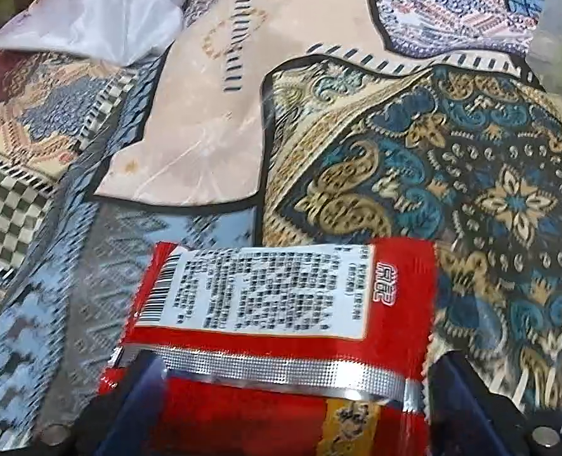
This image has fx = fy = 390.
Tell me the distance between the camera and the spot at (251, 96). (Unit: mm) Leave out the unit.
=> 213
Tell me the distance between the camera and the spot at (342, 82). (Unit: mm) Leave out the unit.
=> 189
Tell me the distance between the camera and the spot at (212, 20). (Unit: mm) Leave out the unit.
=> 285
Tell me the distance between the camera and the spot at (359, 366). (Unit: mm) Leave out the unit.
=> 93
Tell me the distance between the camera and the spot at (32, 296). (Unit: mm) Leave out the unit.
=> 148
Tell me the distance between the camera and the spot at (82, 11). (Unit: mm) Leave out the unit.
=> 574
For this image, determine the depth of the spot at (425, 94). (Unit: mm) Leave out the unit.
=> 179
